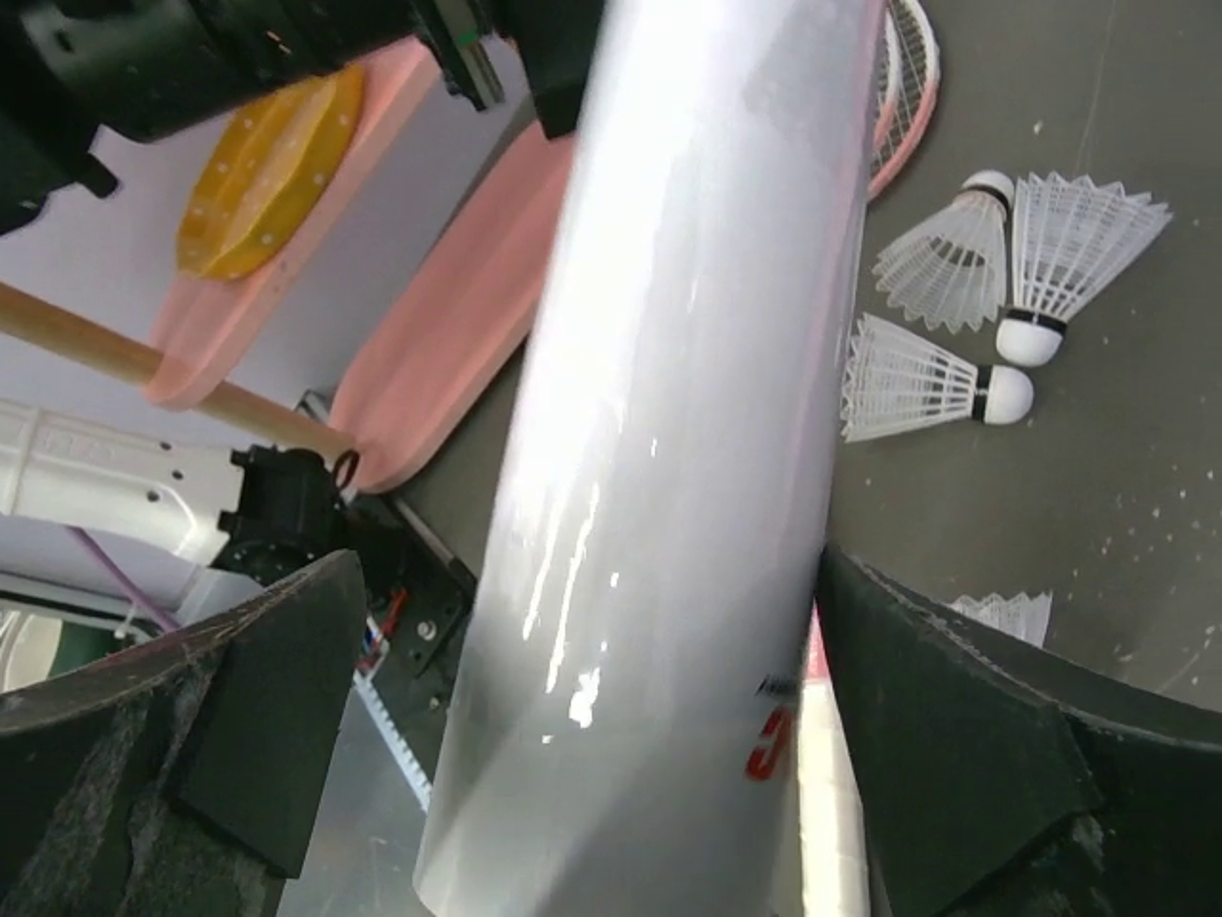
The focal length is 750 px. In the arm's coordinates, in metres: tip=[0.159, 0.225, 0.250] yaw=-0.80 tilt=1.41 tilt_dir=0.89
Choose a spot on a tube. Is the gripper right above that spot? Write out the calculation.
Tube: pixel (617, 759)
Spot straight below the gripper: (592, 566)
Offset right in the picture: about 0.013 m
Offset up in the picture: about -0.038 m
Picture right, in the arm's axes = (cos(yaw), sin(yaw)) = (cos(-0.80), sin(-0.80)) = (0.697, -0.717)
Picture up, in the arm's axes = (-sin(yaw), cos(yaw)) = (0.717, 0.697)
Move = offset right * picture right + offset up * picture up = 0.013 * (0.697, -0.717) + (-0.038) * (0.717, 0.697) = (-0.018, -0.036) m
New position = tip + move = (0.159, 0.225) + (-0.018, -0.036) = (0.141, 0.189) m
Length of the move = sqrt((-0.018)^2 + (-0.036)^2) = 0.040 m
Lined up (within 0.02 m)? 0.040 >= 0.02, so no
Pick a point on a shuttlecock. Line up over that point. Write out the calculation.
Shuttlecock: pixel (1079, 234)
Spot straight below the gripper: (592, 566)
Offset right in the picture: about 0.112 m
Offset up in the picture: about 0.183 m
Picture right, in the arm's axes = (cos(yaw), sin(yaw)) = (cos(-0.80), sin(-0.80)) = (0.697, -0.717)
Picture up, in the arm's axes = (-sin(yaw), cos(yaw)) = (0.717, 0.697)
Move = offset right * picture right + offset up * picture up = 0.112 * (0.697, -0.717) + 0.183 * (0.717, 0.697) = (0.209, 0.047) m
New position = tip + move = (0.159, 0.225) + (0.209, 0.047) = (0.368, 0.272) m
Length of the move = sqrt(0.209^2 + 0.047^2) = 0.214 m
Lined up already (within 0.02 m)? 0.214 >= 0.02, so no
